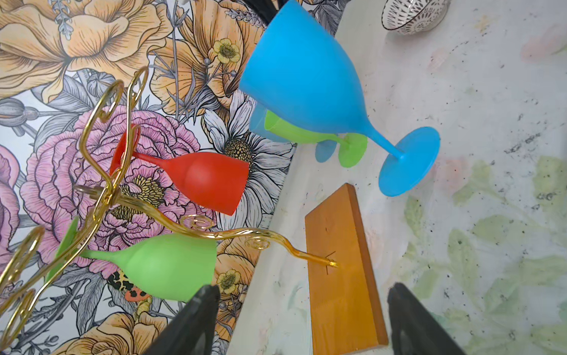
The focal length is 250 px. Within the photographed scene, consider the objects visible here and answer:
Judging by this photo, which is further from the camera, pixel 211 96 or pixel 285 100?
pixel 211 96

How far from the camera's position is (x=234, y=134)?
25.77 inches

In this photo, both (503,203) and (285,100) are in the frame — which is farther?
(503,203)

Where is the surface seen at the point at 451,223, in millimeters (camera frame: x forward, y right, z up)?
(276, 187, -47)

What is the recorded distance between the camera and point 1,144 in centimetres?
49.8

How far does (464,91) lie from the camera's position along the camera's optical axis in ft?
0.99

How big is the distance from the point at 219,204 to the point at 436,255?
28.7cm

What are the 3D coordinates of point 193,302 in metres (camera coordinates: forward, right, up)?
(0.087, -0.028, -0.036)

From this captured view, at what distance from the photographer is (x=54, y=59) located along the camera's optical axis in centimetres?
51.0

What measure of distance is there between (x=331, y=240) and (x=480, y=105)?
267 mm

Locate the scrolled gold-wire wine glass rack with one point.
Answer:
[277,236]

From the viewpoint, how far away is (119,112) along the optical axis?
559 mm

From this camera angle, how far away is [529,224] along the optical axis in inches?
8.54

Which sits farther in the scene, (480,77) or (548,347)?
(480,77)

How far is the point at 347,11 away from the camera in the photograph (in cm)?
67.8

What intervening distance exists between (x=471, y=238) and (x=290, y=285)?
340 millimetres

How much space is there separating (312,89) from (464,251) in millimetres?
223

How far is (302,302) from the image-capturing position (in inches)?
18.32
